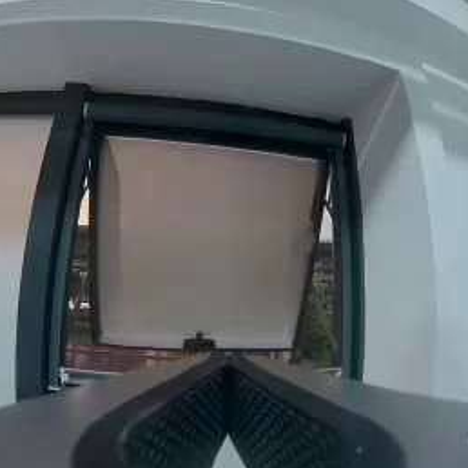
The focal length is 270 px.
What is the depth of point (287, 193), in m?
1.011
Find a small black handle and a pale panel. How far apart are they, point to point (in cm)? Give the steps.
Small black handle: at (198, 343), depth ≈ 103.4 cm
Pale panel: at (198, 240), depth ≈ 99.2 cm
Gap in the image plane ≈ 41.6 cm
Depth gap = 103.4 - 99.2 = 4.2 cm
Straight-line distance = sqrt(gap in the image plane^2 + depth gap^2) = sqrt(41.6^2 + 4.2^2) = 41.8 cm
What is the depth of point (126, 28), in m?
0.570
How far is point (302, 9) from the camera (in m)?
0.620
